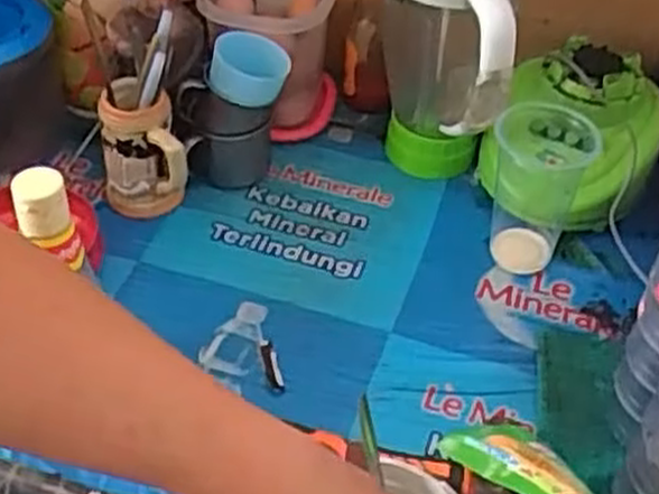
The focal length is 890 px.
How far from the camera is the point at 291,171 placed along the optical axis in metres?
0.949

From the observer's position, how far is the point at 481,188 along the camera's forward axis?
0.939m

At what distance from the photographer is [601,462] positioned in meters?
0.702

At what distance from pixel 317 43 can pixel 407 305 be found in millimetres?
369

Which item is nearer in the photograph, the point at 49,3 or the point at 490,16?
the point at 490,16

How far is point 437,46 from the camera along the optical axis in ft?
2.669

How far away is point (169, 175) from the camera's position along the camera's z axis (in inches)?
33.42

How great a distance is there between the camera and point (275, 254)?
34.38 inches

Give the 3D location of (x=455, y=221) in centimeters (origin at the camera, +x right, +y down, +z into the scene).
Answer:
(12.8, -2.7, 90.3)

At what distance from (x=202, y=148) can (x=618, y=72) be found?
0.421 m

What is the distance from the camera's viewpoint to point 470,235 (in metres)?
0.884

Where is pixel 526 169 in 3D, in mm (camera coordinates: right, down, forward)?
(191, -75, 857)

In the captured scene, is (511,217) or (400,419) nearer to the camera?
(400,419)

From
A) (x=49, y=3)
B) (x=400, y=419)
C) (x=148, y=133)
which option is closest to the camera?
(x=400, y=419)

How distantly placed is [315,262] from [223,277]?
89mm

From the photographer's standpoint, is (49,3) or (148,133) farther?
(49,3)

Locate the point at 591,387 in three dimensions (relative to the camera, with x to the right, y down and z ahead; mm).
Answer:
(222, 118, 762)

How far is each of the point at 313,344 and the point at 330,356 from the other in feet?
0.068

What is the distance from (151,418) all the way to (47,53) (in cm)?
64.2

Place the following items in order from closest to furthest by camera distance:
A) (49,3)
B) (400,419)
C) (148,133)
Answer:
(400,419) → (148,133) → (49,3)

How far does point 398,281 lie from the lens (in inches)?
33.17

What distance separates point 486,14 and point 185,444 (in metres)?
0.478

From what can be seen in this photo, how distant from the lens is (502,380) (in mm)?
762
